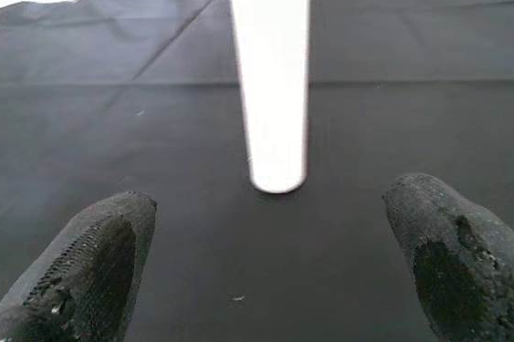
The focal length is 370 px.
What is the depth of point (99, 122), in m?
0.36
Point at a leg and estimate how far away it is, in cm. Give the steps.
Location: (277, 106)
Edges: (238, 67), (307, 67)
Apparent size = 307 - 238 = 69 px
True size ≈ 4.0 cm
Distance = focal length × true size / apparent size = 370 × 4.0 / 69 = 21.4 cm
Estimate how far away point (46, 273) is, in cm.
6.3
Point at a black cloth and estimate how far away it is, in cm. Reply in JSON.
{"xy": [97, 97], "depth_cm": 39.9}
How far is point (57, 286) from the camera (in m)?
0.06
